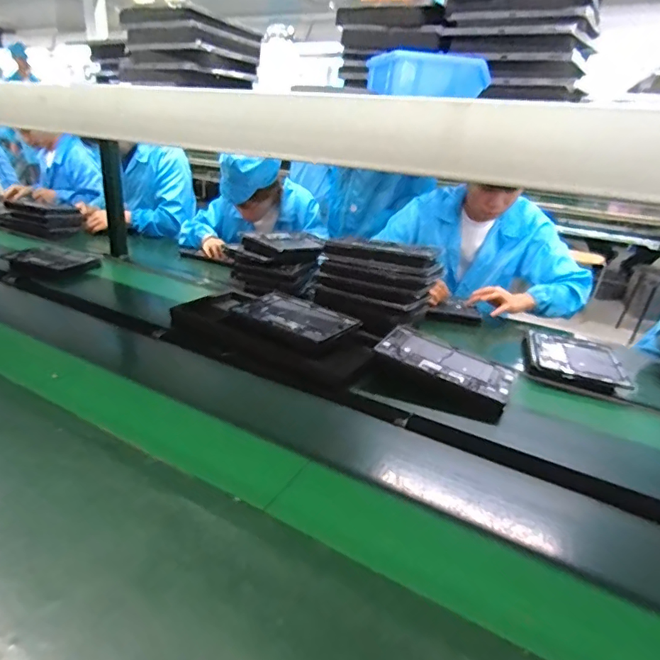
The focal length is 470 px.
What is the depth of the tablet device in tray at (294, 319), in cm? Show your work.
Opposite edges: (228, 315), (360, 325)
True size ≈ 30.2 cm
Apparent size = √((360 - 228)² + (325 - 315)²) = 132 px
Distance from the camera = focal length · true size / apparent size = 470 · 30.2 / 132 = 107.5 cm
